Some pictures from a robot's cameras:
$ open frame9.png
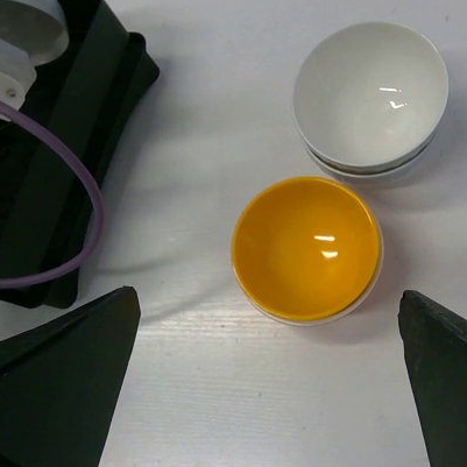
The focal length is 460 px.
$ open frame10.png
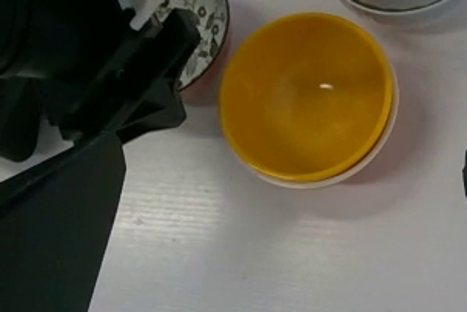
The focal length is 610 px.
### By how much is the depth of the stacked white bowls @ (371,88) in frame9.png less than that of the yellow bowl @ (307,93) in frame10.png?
5.8 cm

